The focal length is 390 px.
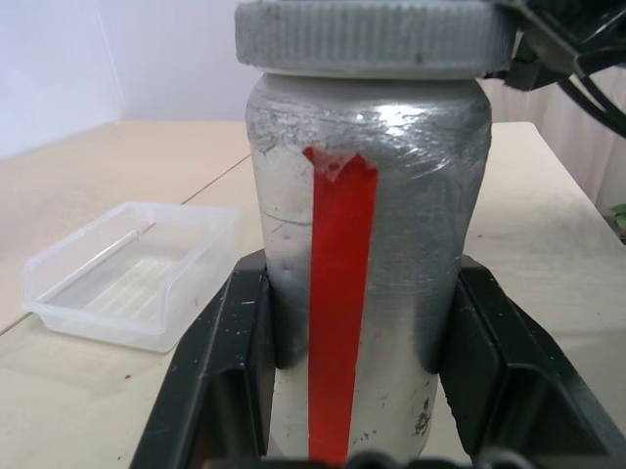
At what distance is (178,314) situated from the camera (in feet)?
0.745

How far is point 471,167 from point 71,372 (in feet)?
0.762

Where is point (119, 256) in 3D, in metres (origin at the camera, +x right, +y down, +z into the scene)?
(-0.151, 0.016, 0.299)

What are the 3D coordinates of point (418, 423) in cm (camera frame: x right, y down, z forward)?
(2.4, 4.3, 8.8)

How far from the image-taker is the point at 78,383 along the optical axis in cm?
20.2

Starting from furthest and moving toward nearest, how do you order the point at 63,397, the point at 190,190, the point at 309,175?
the point at 190,190, the point at 63,397, the point at 309,175

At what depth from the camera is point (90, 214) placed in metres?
0.388

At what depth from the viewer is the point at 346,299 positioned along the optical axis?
0.067 meters

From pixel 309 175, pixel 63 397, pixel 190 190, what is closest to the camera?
pixel 309 175

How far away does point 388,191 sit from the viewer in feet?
0.194

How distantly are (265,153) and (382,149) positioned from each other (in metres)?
0.020

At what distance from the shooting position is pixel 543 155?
1.526 feet

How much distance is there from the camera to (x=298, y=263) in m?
0.068

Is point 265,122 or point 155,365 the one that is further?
point 155,365

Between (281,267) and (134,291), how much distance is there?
228mm

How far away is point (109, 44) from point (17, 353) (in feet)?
2.545

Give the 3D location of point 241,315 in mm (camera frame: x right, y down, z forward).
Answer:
(-13, 14, 68)

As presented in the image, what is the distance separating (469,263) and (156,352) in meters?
0.194

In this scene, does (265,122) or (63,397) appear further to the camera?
(63,397)

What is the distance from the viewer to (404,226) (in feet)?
0.200

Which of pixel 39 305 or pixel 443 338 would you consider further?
pixel 39 305

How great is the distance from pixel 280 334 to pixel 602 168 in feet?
4.132

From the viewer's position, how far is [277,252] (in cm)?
7.1
